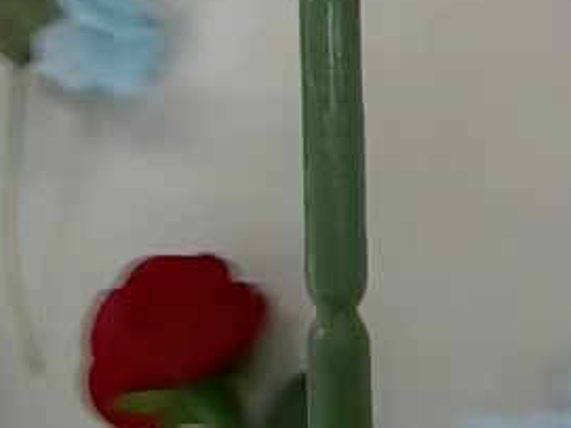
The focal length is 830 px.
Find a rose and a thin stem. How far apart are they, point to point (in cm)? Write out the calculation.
Rose: pixel (165, 321), depth: about 35.9 cm
Thin stem: pixel (28, 344), depth: about 52.2 cm
Gap across the image: about 12.8 cm
Depth gap = 52.2 - 35.9 = 16.3 cm
Total distance = sqrt(gap across the image^2 + depth gap^2) = sqrt(12.8^2 + 16.3^2) = 20.7 cm
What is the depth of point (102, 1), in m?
0.463
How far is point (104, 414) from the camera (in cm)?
36.0
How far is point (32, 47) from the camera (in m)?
0.458
